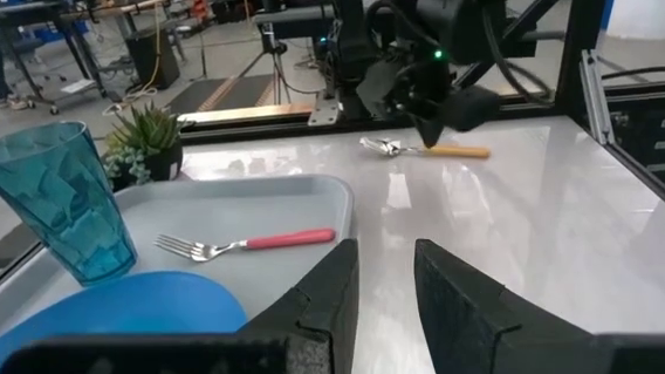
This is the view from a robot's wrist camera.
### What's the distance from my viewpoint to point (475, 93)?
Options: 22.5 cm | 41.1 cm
41.1 cm

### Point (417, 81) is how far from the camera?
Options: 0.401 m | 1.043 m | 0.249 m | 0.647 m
0.401 m

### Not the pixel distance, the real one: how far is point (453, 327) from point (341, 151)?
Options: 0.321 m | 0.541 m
0.541 m

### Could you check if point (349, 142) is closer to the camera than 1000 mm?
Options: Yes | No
Yes

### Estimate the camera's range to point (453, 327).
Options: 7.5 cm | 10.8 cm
7.5 cm

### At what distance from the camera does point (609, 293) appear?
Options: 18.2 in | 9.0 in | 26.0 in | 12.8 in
12.8 in

